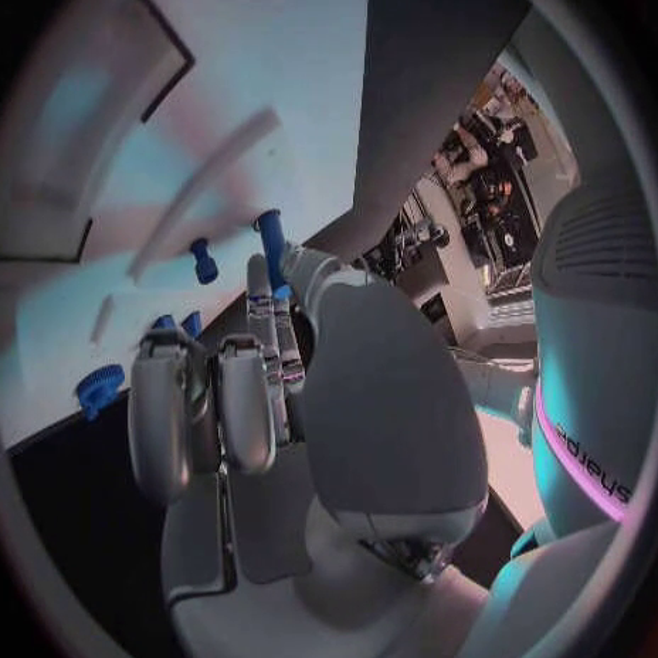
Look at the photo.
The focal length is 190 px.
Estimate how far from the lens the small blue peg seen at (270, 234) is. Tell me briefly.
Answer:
About 4.7 inches.
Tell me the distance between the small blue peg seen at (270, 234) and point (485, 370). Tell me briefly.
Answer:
18.3 inches or so.
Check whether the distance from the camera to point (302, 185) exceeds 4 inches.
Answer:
Yes
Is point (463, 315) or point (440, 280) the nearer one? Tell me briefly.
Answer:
Point (440, 280), I think.
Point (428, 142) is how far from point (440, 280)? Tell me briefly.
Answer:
I'd say 54.0 inches.
